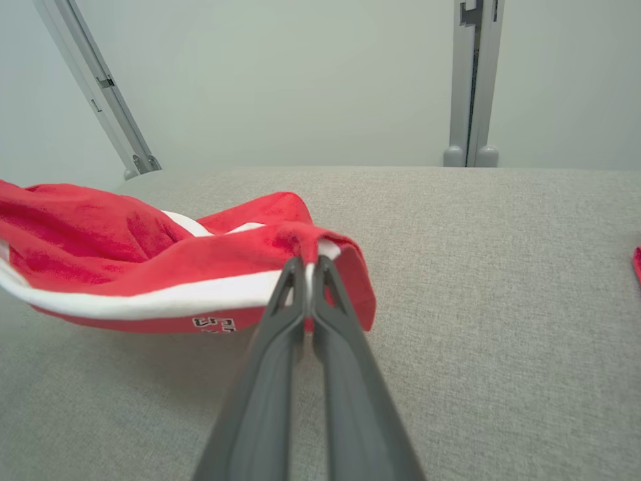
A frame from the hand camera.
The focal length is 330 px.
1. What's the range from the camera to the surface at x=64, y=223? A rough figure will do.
8 inches
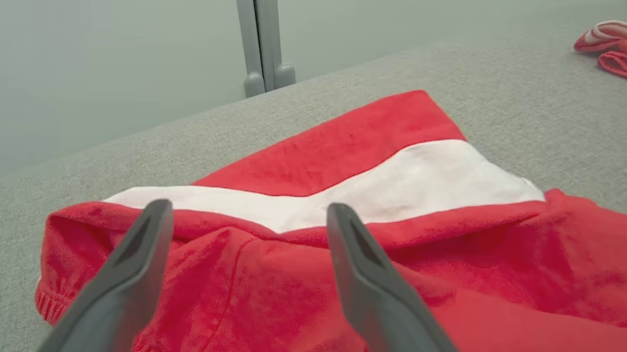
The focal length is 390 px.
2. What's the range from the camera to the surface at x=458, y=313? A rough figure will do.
6 inches
